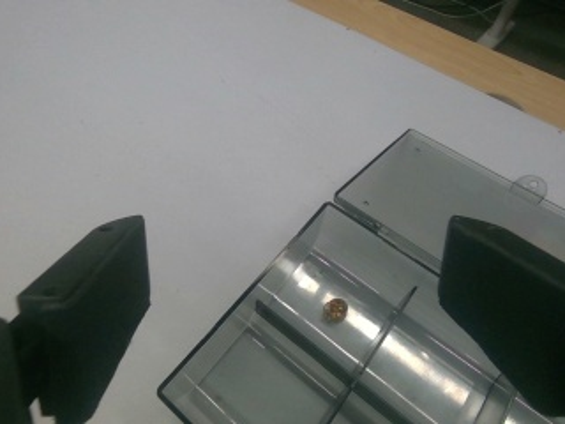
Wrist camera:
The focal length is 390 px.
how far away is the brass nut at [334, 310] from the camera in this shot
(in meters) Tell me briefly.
About 0.213 metres.

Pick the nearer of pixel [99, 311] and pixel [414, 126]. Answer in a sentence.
Pixel [99, 311] is closer.

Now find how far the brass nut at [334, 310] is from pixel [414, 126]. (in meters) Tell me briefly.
Somewhere around 0.166 metres.

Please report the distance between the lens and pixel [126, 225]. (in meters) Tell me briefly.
Close to 0.084 metres.

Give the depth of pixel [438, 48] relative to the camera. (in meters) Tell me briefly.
Looks like 0.377 metres.

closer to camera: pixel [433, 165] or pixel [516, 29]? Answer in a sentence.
Pixel [433, 165] is the nearer one.

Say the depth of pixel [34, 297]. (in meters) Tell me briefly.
Close to 0.058 metres.

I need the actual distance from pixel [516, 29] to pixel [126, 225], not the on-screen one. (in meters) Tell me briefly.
About 1.610 metres, straight-line.

